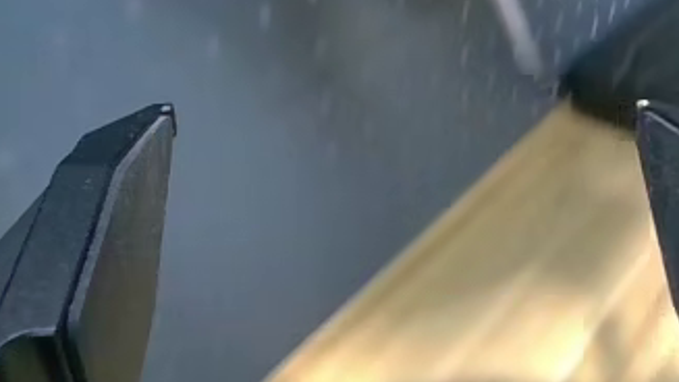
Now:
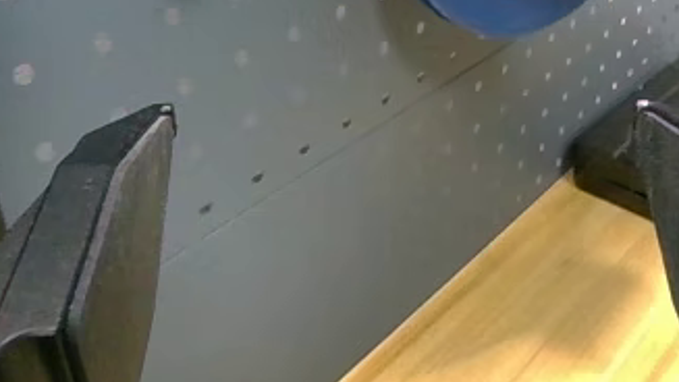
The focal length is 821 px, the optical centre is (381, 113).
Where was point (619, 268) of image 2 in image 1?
[619, 200]
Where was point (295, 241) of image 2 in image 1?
[271, 178]
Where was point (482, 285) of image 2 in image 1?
[477, 220]
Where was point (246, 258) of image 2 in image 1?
[216, 197]
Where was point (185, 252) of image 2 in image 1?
hidden
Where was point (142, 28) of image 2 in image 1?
out of view
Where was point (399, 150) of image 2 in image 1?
[381, 79]
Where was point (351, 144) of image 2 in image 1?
[327, 72]
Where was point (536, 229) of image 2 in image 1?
[532, 161]
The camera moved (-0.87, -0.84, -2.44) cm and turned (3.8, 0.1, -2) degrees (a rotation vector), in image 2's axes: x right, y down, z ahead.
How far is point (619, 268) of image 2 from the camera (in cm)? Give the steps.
Match in image 1: (619, 200)
Lens distortion: small
Without the rotation = (619, 200) rotated by (-3.8, -0.1, 2) degrees = (616, 264)
Parallax in y = 264 − 268 = -4 px, too small to triangulate
Depth by eye ≈ 49.1 cm
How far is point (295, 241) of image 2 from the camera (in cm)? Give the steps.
Match in image 1: (271, 178)
Lens distortion: small
Without the rotation = (271, 178) rotated by (-3.8, -0.1, 2) degrees = (266, 229)
Parallax in x = 266 − 295 = -29 px
Pixels from centre = 266 − 381 = -115 px
Depth = (focal length × move right − pixels from centre × move ahead) / parallax = (821 × (-0.87) − (-115) × (-2.44)) / (-29) = (-714.27 − 280.6) / (-29) = -994.87 / (-29) = 34.3 cm
